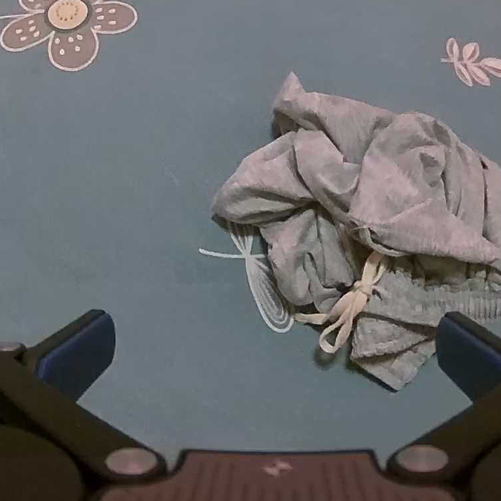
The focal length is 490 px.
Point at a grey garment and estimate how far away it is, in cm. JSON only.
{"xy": [350, 178], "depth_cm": 41.3}
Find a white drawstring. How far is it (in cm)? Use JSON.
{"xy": [346, 309], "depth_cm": 40.0}
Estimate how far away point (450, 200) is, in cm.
43.9
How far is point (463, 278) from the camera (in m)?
0.397
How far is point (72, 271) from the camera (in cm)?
43.0
